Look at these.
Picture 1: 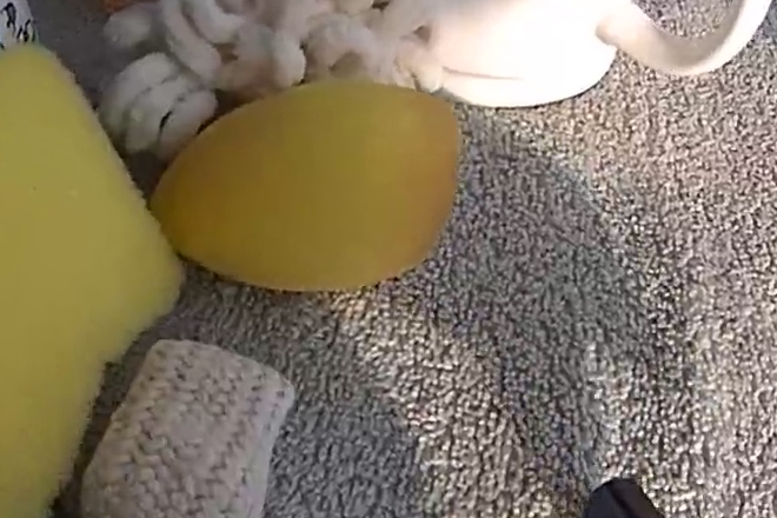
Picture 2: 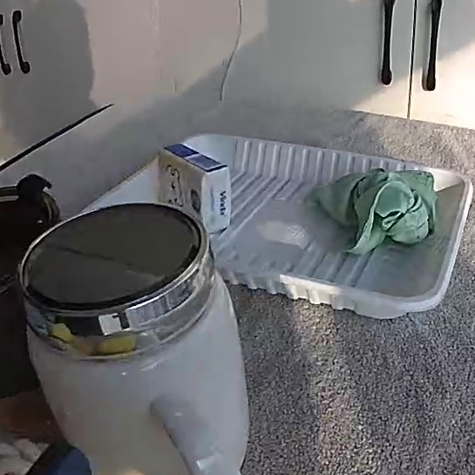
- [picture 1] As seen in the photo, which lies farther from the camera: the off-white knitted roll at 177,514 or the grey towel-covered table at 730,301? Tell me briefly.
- The grey towel-covered table lies farther out.
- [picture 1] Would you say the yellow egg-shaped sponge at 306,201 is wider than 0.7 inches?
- yep
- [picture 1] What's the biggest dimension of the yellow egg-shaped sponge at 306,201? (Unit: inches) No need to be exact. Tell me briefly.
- Roughly 2 inches at its longest.
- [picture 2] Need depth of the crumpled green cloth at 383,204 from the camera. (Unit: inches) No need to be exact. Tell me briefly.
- Roughly 14 inches from the viewpoint.
